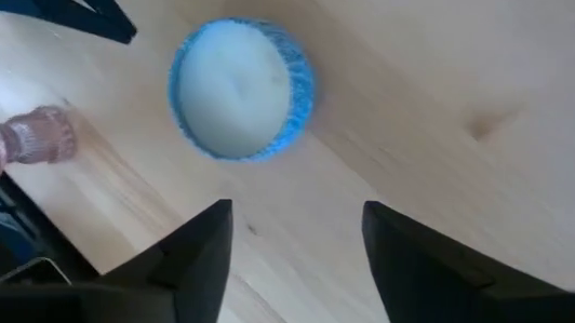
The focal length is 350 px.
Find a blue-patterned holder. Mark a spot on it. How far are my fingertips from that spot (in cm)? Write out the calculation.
Where the fingertips would meet: pixel (302, 216), depth ≈ 10.9 cm
Blue-patterned holder: pixel (303, 80), depth ≈ 14.5 cm
Ahead = object depth - fingertip depth = 14.5 - 10.9 = 3.6 cm
Right of the fingertips ≈ 0.4 cm
Down from the fingertips ≈ -5.0 cm
Straight-line distance = √(ahead² + right² + down²) = √(3.6² + 0.4² + (-5.0)²) = 6.2 cm
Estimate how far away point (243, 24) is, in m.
0.14
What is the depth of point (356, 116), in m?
0.16
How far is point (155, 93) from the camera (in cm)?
19.9
